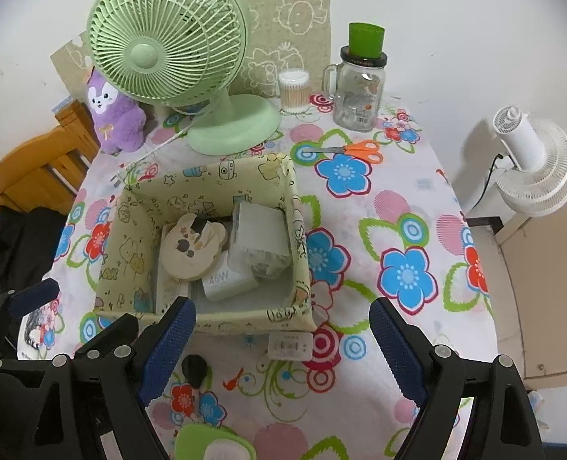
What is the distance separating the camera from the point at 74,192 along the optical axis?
63.1cm

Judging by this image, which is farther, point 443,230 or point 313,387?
point 443,230

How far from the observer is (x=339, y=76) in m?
0.331

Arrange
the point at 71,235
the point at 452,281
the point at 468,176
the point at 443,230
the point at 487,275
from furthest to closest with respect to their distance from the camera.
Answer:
1. the point at 487,275
2. the point at 468,176
3. the point at 71,235
4. the point at 443,230
5. the point at 452,281

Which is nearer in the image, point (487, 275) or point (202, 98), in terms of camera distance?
point (202, 98)

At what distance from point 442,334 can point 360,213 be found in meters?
0.191

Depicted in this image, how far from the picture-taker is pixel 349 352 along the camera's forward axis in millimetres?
234

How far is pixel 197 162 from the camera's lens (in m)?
0.393

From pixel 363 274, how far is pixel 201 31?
1.060 feet

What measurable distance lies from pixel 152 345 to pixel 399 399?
25.9 cm

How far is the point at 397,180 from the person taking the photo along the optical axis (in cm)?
34.0

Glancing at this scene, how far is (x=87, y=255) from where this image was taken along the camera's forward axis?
1.053ft

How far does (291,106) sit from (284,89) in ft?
0.125

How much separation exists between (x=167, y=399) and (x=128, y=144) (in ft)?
1.542

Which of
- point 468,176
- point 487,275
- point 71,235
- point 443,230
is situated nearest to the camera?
point 443,230

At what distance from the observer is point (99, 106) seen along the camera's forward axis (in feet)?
1.121

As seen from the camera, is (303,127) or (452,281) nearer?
(452,281)

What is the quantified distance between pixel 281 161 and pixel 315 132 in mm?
203

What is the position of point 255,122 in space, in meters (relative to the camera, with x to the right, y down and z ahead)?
(-0.050, -0.190, 0.402)

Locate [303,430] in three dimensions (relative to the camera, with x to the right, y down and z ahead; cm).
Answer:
(2.1, 21.0, 19.5)

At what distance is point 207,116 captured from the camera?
41.4 cm

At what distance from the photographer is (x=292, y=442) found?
188 millimetres

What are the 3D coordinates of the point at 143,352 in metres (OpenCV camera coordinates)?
(-0.048, 0.042, 0.067)
